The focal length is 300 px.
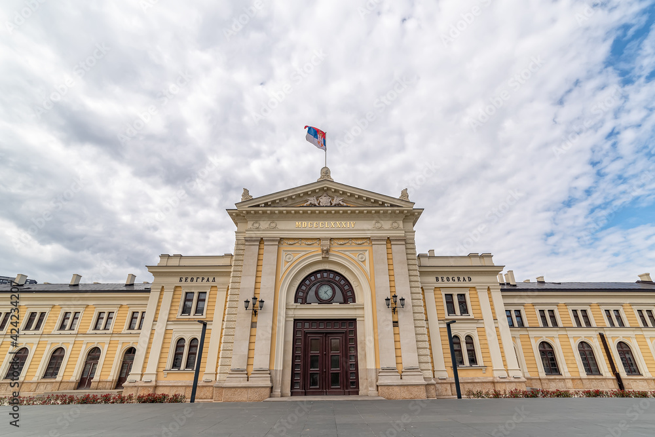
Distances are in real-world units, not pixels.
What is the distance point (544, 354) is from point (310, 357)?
24452 mm

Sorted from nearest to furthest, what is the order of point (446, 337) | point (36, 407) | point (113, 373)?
point (36, 407)
point (446, 337)
point (113, 373)

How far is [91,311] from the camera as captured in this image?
30031mm

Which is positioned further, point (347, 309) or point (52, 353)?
point (52, 353)

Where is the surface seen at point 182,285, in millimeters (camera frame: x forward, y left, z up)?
(23688, 11571, -5329)

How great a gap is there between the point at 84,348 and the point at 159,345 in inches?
538

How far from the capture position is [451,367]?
67.2 ft

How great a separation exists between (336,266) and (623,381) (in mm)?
29573

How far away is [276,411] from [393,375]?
25.7 feet

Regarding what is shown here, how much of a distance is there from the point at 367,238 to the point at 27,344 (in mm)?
34649

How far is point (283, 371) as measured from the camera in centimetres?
1742

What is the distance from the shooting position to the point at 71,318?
29.9m

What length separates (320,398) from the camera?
53.0ft

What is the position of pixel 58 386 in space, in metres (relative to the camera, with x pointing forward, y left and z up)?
(27.28, 24.70, -15.46)

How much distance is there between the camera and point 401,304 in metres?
18.4

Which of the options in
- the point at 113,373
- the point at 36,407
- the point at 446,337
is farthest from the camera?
the point at 113,373

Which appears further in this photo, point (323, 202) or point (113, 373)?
point (113, 373)

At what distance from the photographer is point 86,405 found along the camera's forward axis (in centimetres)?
1591

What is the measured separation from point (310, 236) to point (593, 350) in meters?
30.0

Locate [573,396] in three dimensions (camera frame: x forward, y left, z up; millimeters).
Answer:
(22125, -18323, -13224)

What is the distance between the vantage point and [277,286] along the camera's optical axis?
758 inches

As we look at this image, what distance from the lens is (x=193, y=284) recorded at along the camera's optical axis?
77.8 ft

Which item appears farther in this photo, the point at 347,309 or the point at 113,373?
the point at 113,373
